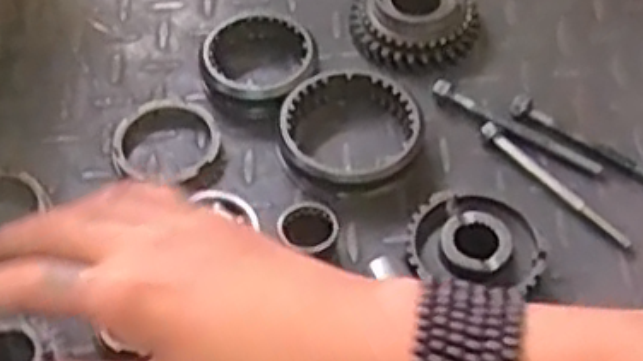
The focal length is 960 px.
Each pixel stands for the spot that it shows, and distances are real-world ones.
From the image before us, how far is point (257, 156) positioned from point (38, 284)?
0.638 ft

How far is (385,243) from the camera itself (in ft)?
1.682

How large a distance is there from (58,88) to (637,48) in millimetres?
358

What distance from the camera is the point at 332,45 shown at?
2.011 feet

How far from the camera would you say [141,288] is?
0.368m

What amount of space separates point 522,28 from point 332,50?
0.400 ft

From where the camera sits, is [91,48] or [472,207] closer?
[472,207]

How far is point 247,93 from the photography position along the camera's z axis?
0.571 metres

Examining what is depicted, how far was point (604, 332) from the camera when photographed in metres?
0.359

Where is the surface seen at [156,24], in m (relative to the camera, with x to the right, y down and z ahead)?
(-0.108, -0.102, 0.622)

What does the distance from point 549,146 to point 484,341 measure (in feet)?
0.734

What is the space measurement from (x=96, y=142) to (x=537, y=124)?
0.256 meters

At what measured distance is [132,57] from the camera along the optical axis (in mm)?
604

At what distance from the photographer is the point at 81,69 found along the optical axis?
59.4 centimetres

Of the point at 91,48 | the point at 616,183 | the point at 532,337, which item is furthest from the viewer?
the point at 91,48

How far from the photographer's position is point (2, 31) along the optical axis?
0.614 metres

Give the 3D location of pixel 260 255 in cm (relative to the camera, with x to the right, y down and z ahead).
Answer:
(-2.4, 3.0, 38.2)

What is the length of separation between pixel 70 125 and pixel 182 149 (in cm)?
7.1

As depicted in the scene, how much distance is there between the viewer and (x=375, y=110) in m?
0.565

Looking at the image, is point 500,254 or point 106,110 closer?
point 500,254

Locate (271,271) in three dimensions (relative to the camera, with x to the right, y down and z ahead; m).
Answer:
(-0.020, 0.035, 0.372)

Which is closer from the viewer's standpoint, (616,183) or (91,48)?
(616,183)

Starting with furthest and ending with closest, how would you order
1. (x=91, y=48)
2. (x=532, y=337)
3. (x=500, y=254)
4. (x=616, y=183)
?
(x=91, y=48)
(x=616, y=183)
(x=500, y=254)
(x=532, y=337)
